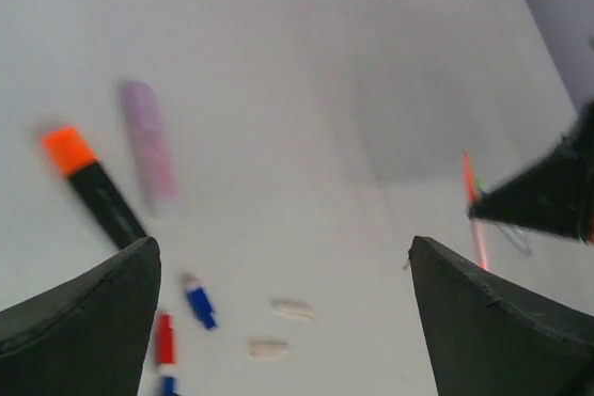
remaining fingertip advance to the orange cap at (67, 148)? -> 154 millimetres
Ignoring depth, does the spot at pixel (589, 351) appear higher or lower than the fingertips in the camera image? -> Lower
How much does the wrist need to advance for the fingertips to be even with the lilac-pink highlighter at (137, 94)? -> 223 millimetres
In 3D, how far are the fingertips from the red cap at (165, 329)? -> 216 millimetres
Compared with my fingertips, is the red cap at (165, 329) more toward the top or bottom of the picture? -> Bottom
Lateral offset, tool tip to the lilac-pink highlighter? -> 126 millimetres to the left
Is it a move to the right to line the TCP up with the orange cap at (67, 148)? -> No
